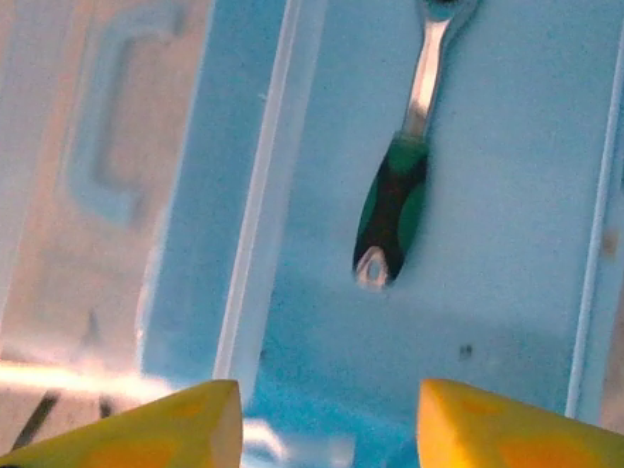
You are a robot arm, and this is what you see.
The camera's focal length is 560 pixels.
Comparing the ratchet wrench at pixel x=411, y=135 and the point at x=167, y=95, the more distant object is the point at x=167, y=95.
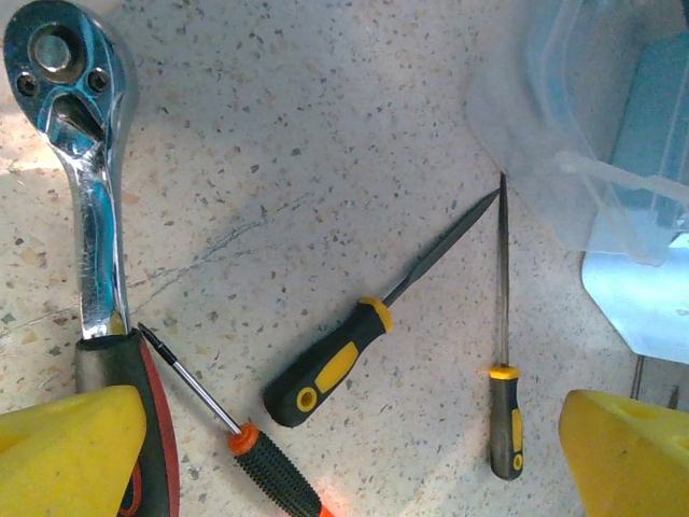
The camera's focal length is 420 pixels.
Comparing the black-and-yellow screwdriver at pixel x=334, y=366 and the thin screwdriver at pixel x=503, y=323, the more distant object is the thin screwdriver.
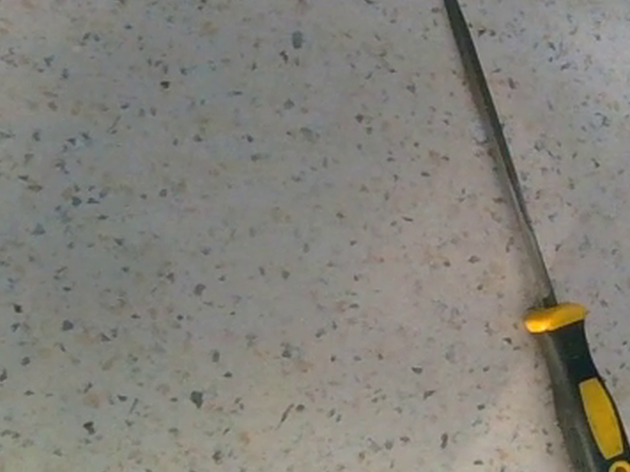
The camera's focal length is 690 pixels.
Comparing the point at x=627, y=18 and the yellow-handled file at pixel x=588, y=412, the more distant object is the point at x=627, y=18.
